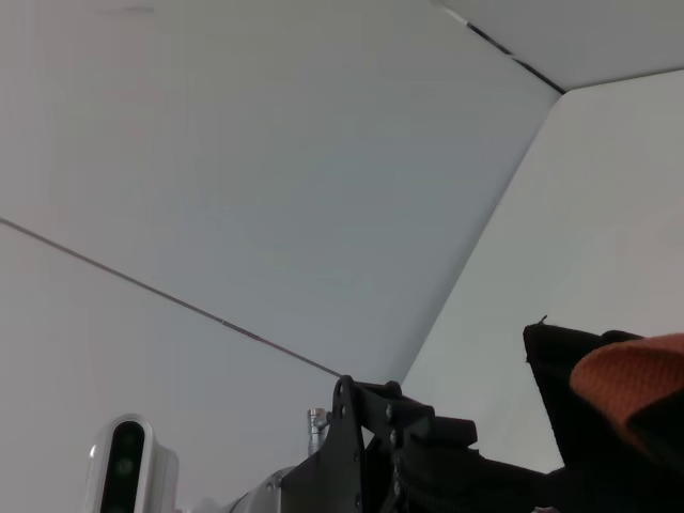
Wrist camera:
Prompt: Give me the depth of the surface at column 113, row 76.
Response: 604 millimeters

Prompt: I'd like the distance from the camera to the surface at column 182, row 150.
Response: 632 millimeters

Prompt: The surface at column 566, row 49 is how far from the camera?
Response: 635 millimeters

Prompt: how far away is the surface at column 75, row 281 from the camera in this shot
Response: 617 millimeters

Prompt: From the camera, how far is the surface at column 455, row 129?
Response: 717 millimeters

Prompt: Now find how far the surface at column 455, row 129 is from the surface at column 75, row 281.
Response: 423 millimeters

